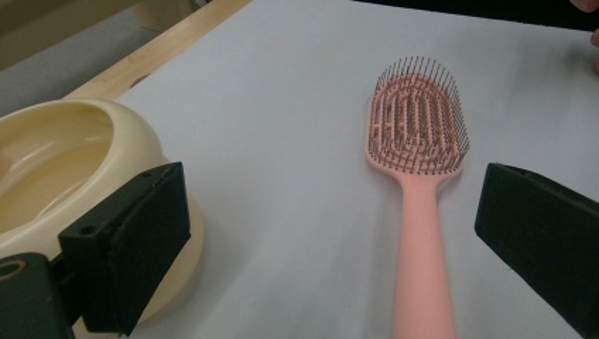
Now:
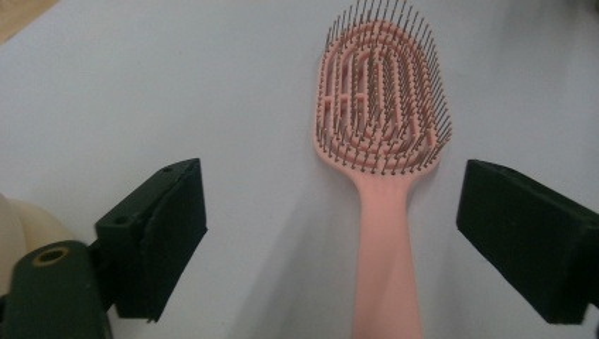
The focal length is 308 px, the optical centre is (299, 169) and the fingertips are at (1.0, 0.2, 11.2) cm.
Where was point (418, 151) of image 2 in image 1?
[445, 161]
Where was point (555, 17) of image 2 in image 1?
[558, 74]
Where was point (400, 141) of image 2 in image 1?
[431, 154]
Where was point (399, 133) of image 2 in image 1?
[430, 149]
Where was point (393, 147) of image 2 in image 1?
[425, 157]
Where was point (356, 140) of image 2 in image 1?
[398, 153]
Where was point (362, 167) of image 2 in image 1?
[403, 169]
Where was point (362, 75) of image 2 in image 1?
[402, 111]
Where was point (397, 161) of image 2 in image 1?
[429, 167]
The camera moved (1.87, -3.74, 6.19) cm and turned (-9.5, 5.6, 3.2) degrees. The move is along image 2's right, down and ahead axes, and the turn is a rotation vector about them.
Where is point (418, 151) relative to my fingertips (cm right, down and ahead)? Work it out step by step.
In image 1: (445, 161)
Lens distortion: small
With the camera's turn undone = (445, 161) rotated by (9.5, -5.6, -3.2) degrees = (410, 103)
Shift in y = 103 - 151 = -48 px
Pixels from centre = 103 - 169 = -66 px
Depth = (focal length * move down - pixels from centre * move ahead) / shift = (308 * (-3.74) - (-66) * 6.19) / (-48) = (-1151.92 - (-408.54)) / (-48) = -743.38 / (-48) = 15.5 cm
Right of the camera = (x - centre x) * depth / focal length = (418 - 299) * 15.5 / 308 = 6.0 cm
Down from the camera = (y - centre y) * depth / focal length = (151 - 169) * 15.5 / 308 = -0.9 cm
Offset = (right, down, depth) - fingertips = (6.0, -0.9, 15.5) - (1.0, 0.2, 11.2) = (5.0, -1.1, 4.3) cm
Between the fingers? no
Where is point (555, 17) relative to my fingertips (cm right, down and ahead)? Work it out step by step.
In image 1: (558, 74)
Lens distortion: small
With the camera's turn undone = (558, 74) rotated by (9.5, -5.6, -3.2) degrees = (519, 10)
Shift in x = 519 - 555 = -36 px
Pixels from centre = 519 - 299 = 220 px
Depth = (focal length * move right - pixels from centre * move ahead) / shift = (308 * 1.87 - 220 * 6.19) / (-36) = (575.96 - 1361.8) / (-36) = -785.84 / (-36) = 21.8 cm
Right of the camera ~ 18.3 cm
Down from the camera ~ -10.9 cm
Offset = (right, down, depth) - fingertips = (18.3, -10.9, 21.8) - (1.0, 0.2, 11.2) = (17.3, -11.1, 10.6) cm
Between the fingers? no
